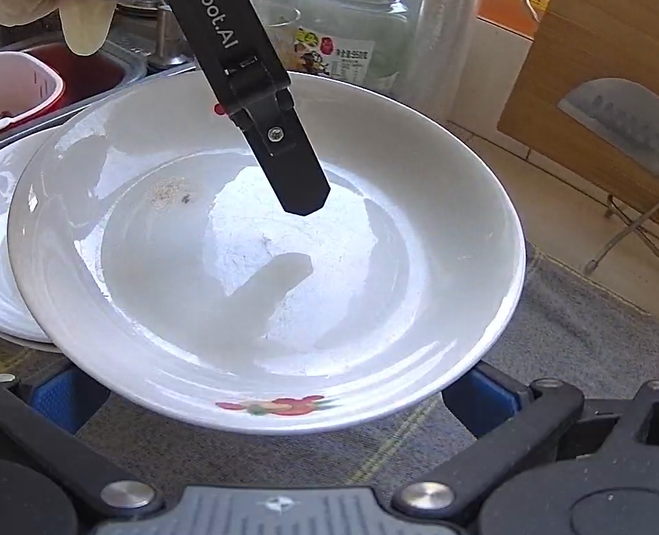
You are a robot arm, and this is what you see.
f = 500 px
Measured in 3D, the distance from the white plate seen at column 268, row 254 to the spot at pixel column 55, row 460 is 11.6 centimeters.
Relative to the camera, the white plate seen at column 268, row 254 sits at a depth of 17.1 centimeters.
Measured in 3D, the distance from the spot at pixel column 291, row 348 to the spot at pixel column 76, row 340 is 6.2 centimeters.
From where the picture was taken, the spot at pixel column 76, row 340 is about 10.5 centimeters away.
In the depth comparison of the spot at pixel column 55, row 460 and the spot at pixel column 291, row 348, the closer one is the spot at pixel column 55, row 460.
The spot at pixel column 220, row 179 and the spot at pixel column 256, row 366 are 8.2 centimeters apart.
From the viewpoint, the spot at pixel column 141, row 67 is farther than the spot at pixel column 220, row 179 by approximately 26.7 centimeters.
